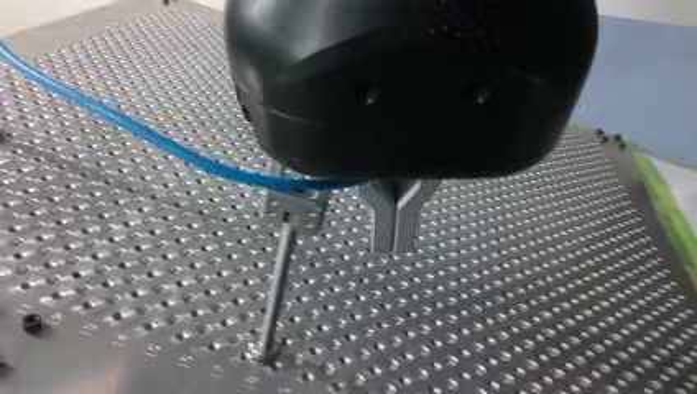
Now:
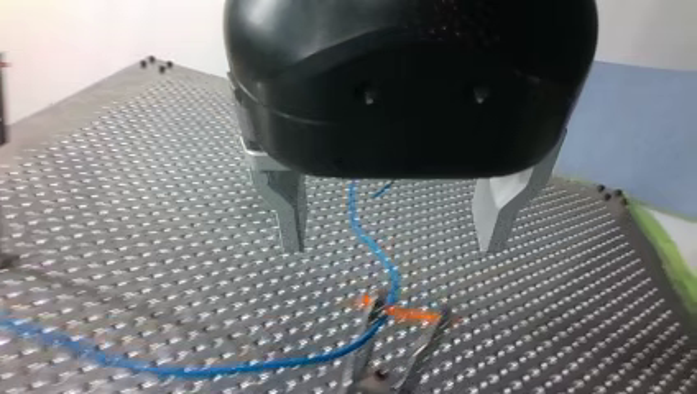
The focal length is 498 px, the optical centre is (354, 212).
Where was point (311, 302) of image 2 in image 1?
hidden
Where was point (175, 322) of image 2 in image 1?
[147, 198]
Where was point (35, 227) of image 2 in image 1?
[26, 114]
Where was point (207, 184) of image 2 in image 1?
[196, 95]
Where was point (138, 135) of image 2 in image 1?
[136, 51]
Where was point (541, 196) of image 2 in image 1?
hidden
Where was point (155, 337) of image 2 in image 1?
[127, 207]
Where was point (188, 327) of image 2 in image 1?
[159, 202]
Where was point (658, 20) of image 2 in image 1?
out of view
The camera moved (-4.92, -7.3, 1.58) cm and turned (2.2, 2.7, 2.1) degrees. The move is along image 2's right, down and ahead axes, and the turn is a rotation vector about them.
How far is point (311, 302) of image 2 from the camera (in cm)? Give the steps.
In image 1: hidden, so can't triangulate
Estimated depth ~ 43.4 cm
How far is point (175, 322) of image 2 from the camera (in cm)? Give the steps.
In image 1: (147, 198)
Lens distortion: small
Corrected for the turn = (147, 198) rotated by (-2.2, -2.7, -2.1) degrees = (119, 225)
Shift in y = 225 - 322 = -97 px
Pixels from centre = 225 - 212 = 13 px
Depth = (focal length * move down - pixels from centre * move ahead) / shift = (498 * (-7.3) - 13 * 1.58) / (-97) = (-3635.4 - 20.54) / (-97) = -3655.94 / (-97) = 37.7 cm
